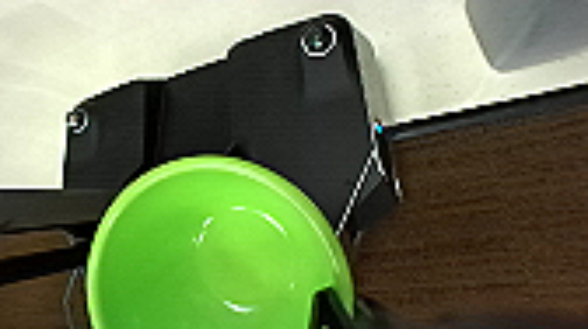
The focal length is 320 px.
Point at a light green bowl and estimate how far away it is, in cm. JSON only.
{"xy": [218, 246], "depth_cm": 17.5}
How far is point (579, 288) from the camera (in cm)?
58.8
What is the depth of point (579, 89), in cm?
62.3
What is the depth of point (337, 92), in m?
0.474
